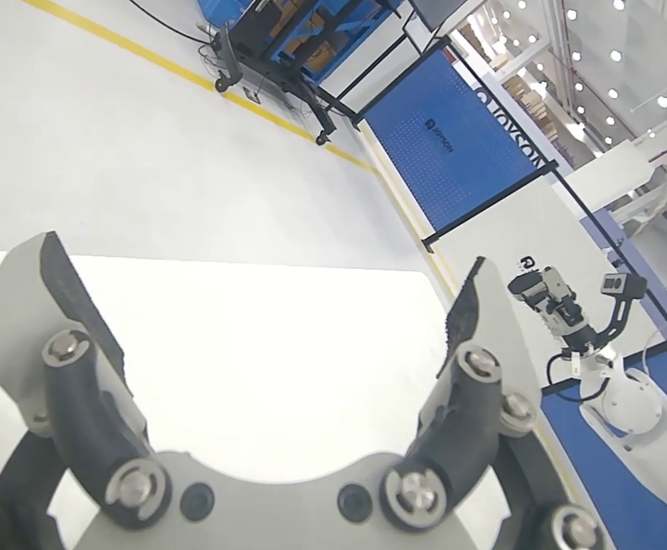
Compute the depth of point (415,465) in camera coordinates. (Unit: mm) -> Approximately 66 mm.
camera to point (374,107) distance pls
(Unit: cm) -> The camera is 372.6 cm from point (374,107).
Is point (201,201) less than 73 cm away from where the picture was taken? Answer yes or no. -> No.
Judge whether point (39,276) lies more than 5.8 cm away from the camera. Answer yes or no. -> Yes.
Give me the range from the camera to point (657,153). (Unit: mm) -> Point (657,153) sits about 4128 mm away.
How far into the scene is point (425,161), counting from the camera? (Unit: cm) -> Estimated at 342.4 cm.
